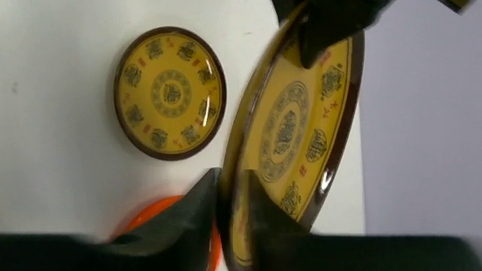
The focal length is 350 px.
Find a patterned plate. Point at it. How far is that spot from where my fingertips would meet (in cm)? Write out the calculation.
Where the fingertips would meet: at (230, 176), depth ≈ 14.9 cm
Patterned plate: at (169, 84), depth ≈ 39.7 cm
Ahead = object depth - fingertip depth = 39.7 - 14.9 = 24.8 cm
Right of the fingertips ≈ -8.0 cm
Down from the fingertips ≈ -7.4 cm
Distance = √(ahead² + right² + down²) = √(24.8² + (-8.0)² + (-7.4)²) = 27.1 cm
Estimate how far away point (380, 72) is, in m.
0.688
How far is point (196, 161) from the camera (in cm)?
43.8
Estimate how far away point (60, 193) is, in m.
0.326
